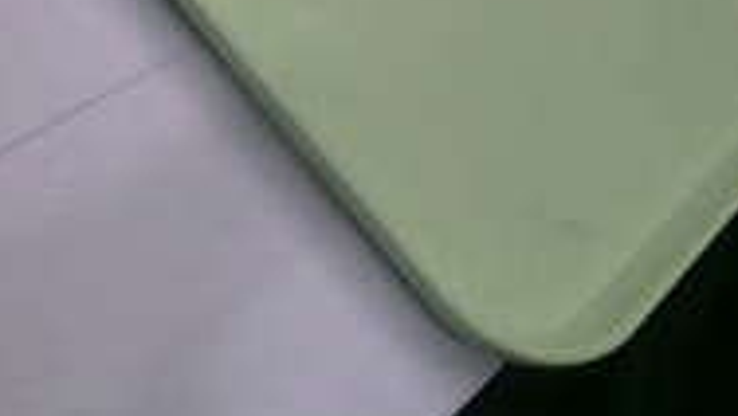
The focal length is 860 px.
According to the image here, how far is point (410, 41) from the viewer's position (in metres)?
0.233

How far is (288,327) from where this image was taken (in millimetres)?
190

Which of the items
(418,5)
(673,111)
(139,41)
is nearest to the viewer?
(139,41)

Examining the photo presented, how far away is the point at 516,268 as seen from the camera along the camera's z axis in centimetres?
21.6

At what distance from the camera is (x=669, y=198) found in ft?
0.806

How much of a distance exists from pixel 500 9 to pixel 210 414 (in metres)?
0.144

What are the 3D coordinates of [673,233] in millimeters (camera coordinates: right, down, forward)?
(81, 7, 236)

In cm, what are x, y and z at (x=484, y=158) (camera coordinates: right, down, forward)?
(3.0, -1.3, 22.6)

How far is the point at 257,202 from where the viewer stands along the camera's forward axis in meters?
0.200

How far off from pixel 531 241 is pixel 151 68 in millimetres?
105

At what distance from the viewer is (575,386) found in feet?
0.735

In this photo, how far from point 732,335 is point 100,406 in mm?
172

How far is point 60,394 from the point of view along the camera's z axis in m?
0.166

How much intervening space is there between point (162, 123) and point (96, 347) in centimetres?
5.5

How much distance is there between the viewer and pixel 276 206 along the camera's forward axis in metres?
0.201

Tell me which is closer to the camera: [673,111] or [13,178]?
[13,178]

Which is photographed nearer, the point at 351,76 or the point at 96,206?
the point at 96,206

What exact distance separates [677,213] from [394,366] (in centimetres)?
9.9

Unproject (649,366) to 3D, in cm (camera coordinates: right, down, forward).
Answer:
(7.5, 4.3, 24.0)

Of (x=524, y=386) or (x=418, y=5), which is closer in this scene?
(x=524, y=386)

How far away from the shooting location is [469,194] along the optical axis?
0.219 m

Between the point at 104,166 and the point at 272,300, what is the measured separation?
0.048 m

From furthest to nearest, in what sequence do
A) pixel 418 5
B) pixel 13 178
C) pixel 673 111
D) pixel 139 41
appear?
pixel 673 111 > pixel 418 5 > pixel 139 41 > pixel 13 178
